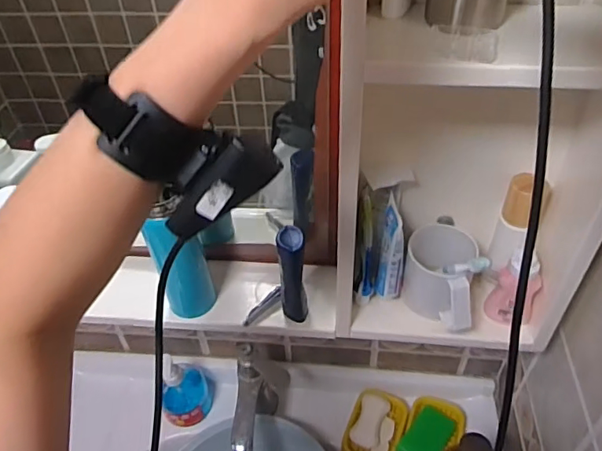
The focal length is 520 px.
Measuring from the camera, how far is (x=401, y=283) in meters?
0.656

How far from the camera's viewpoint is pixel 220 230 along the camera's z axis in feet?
2.527

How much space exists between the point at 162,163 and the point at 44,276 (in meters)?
0.081

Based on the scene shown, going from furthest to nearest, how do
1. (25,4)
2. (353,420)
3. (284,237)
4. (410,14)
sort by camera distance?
(25,4)
(353,420)
(284,237)
(410,14)

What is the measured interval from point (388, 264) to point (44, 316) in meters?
0.409

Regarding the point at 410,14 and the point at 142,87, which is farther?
the point at 410,14

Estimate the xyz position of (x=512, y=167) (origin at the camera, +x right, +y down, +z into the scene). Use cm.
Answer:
(25.3, -6.9, 61.8)

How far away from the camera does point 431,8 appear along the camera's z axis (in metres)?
0.433

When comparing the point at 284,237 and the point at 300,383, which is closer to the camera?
the point at 284,237

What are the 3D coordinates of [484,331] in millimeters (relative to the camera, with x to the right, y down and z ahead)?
(231, 133, 652)

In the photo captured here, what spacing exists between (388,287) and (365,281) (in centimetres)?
2.9

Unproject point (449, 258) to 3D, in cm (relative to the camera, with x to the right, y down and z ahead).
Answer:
(18.6, 4.1, 64.8)

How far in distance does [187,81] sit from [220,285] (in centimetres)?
50.0

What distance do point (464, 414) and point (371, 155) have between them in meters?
0.543

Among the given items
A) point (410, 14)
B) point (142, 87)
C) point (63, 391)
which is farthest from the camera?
point (410, 14)

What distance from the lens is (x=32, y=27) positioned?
8.136 feet

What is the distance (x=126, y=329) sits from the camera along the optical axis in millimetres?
944

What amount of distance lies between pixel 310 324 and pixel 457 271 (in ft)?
0.651

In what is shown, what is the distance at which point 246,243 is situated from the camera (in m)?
0.772

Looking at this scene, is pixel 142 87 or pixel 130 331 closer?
pixel 142 87

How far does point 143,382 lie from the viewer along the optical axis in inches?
36.97

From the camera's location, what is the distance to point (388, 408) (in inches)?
35.08

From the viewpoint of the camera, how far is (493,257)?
62.1cm
